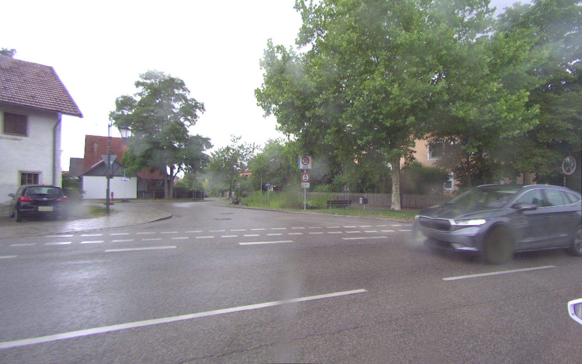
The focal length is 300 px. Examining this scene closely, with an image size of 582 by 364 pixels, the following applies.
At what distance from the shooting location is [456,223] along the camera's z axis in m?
6.63

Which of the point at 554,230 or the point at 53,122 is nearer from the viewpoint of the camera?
the point at 554,230

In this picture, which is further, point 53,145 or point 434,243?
point 53,145

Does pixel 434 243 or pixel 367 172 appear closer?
pixel 434 243

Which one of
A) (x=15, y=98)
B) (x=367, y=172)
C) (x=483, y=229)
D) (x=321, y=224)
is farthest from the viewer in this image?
(x=367, y=172)

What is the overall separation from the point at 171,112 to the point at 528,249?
35.2m

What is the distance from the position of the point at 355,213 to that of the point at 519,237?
9180 millimetres

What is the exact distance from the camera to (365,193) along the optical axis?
25828 millimetres

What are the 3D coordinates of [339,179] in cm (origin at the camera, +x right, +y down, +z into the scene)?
(457, -43, 2915)

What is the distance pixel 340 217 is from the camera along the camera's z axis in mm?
14083

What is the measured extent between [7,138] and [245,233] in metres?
14.4

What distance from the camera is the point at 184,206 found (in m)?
21.1

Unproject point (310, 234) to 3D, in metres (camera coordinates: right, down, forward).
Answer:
(0.52, 1.42, 8.74)

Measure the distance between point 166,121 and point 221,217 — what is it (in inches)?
974

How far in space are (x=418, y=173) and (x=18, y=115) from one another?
24.5 metres

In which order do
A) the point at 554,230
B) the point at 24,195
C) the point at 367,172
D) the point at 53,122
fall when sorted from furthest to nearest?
the point at 367,172 > the point at 53,122 > the point at 24,195 > the point at 554,230

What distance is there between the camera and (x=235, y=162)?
4473cm

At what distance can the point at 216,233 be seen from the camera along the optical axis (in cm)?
892

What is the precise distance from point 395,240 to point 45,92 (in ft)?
63.8

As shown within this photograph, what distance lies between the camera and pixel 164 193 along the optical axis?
36.9 metres

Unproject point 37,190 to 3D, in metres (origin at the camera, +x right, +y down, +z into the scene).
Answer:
(-10.22, 0.24, 11.94)

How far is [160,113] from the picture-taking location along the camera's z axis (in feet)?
108

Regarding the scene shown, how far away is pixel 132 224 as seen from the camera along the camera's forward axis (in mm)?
10517
